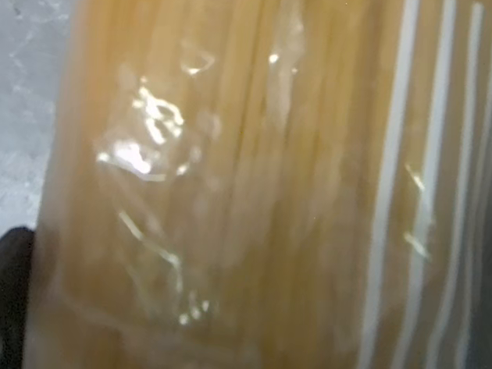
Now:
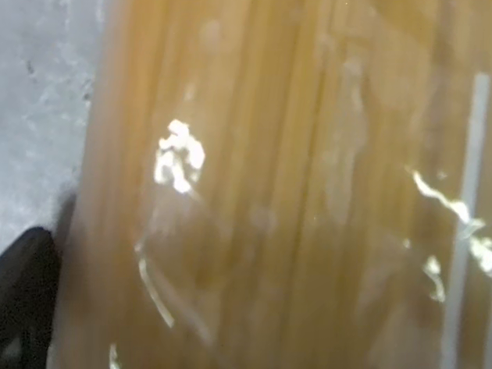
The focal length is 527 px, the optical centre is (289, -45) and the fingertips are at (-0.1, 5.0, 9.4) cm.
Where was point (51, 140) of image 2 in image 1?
[35, 75]
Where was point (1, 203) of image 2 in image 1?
out of view
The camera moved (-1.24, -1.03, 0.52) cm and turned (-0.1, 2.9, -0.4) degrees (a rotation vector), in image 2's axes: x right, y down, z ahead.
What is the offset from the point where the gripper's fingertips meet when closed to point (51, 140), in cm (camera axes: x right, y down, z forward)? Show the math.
In image 1: (35, 75)
Lens distortion: small
Without the rotation = (35, 75) rotated by (0.1, -2.9, 0.4) degrees = (1, 75)
Parallax in y = 75 - 140 = -65 px
Pixels from centre = 75 - (-45) = 120 px
Depth = (focal length * move down - pixels from centre * move ahead) / parallax = (527 * (-1.03) - 120 * 0.52) / (-65) = (-542.81 - 62.4) / (-65) = -605.21 / (-65) = 9.3 cm
Right of the camera ≈ -4.2 cm
Down from the camera ≈ 3.1 cm
From the fingertips = (right, down, depth) - fingertips = (-4.2, 3.1, 9.3) - (-0.1, 5.0, 9.4) = (-4.1, -1.9, -0.1) cm
If I closed now, would that point be between the fingertips? no
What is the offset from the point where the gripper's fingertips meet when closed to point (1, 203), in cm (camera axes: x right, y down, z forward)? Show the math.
In image 1: out of view, so can't triangulate
Depth ≈ 10.1 cm
Right of the camera ≈ -5.5 cm
Down from the camera ≈ 4.5 cm
From the fingertips = (right, down, depth) - fingertips = (-5.5, 4.5, 10.1) - (-0.1, 5.0, 9.4) = (-5.4, -0.5, 0.7) cm
If I closed now, would that point be between the fingertips? no
